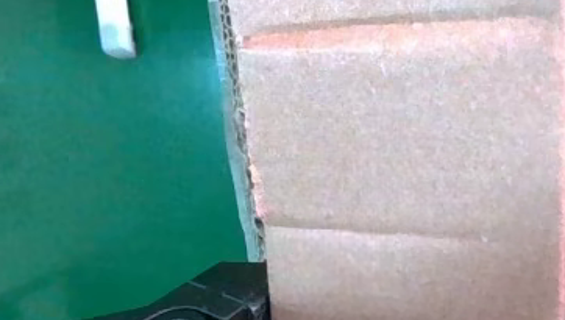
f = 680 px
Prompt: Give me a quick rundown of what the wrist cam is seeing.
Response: A large piece of brown corrugated cardboard fills the right side of the view, over a green surface. A white, bar-shaped object pokes in at the top left. Part of something black, probably the gripper, shows at the bottom edge.

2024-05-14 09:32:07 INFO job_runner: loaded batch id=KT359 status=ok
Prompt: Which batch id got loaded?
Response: The batch id loaded was KT359.

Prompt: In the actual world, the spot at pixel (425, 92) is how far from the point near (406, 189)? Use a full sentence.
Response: A string stretched from the spot at pixel (425, 92) to the point near (406, 189) would measure 17 mm.

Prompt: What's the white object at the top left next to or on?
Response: It appears to be on the green surface, to the left of the cardboard.

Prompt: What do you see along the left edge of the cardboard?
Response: The wavy corrugated layer is exposed along that edge.

